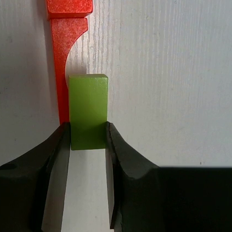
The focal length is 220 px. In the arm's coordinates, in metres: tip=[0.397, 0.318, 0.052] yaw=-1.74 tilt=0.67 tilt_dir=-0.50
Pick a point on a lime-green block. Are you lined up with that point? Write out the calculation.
Lime-green block: pixel (87, 111)
Going straight down, the gripper lands at: (88, 127)
Error right in the image ≈ -0.002 m
Error up in the image ≈ 0.014 m
Image right, in the arm's axes = (cos(yaw), sin(yaw)) = (cos(-1.74), sin(-1.74)) = (-0.168, -0.986)
Image up, in the arm's axes = (-sin(yaw), cos(yaw)) = (0.986, -0.168)
Move = error right × image right + error up × image up = -0.002 × (-0.168, -0.986) + 0.014 × (0.986, -0.168) = (0.014, 0.000) m
New position = tip + move = (0.397, 0.318) + (0.014, 0.000) = (0.411, 0.318) m
Length of the move = √(0.014² + 0.000²) = 0.014 m
Lined up (within 0.02 m)? 0.014 < 0.02, so yes
